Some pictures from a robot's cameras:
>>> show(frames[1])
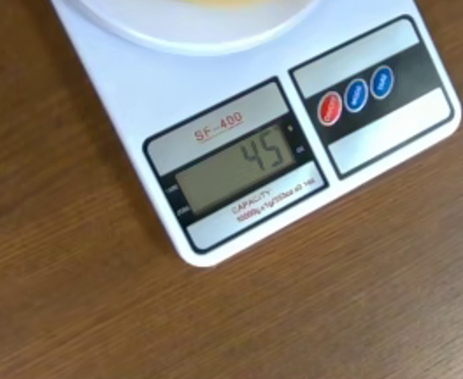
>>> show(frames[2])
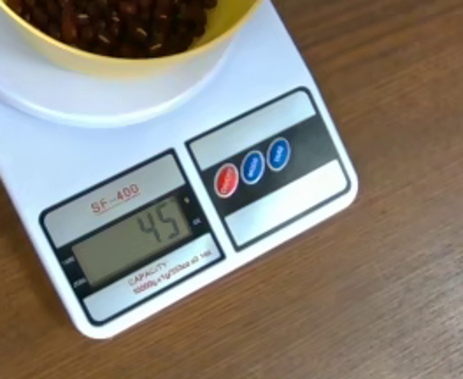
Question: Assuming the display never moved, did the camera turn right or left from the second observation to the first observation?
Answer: left

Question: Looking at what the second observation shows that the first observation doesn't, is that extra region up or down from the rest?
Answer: up

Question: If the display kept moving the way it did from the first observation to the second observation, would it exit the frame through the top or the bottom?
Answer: the bottom

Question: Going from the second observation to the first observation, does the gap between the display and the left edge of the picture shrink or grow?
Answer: grow

